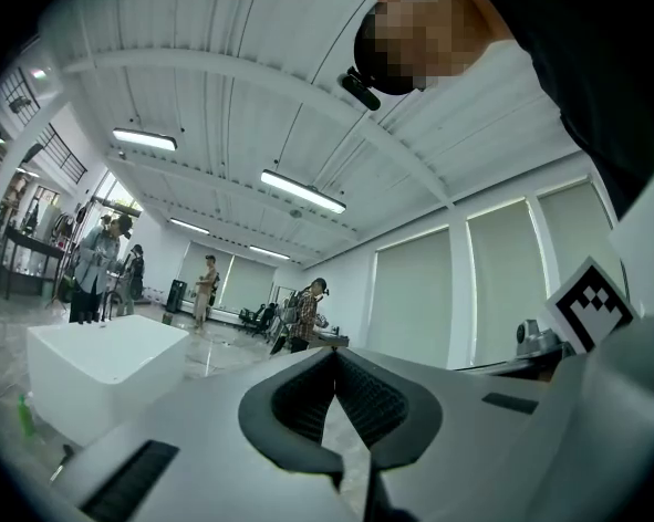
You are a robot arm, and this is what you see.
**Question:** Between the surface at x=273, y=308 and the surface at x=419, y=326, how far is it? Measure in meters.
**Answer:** about 4.002 meters

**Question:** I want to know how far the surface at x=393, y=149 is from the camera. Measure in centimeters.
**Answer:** about 142.3 centimeters

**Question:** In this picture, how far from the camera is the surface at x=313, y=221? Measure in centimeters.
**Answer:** about 309.3 centimeters

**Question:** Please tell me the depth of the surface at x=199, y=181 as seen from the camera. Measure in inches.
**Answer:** about 88.4 inches

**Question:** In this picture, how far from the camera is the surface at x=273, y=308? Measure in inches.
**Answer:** about 187.8 inches

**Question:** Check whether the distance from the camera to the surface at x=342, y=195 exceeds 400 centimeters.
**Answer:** no

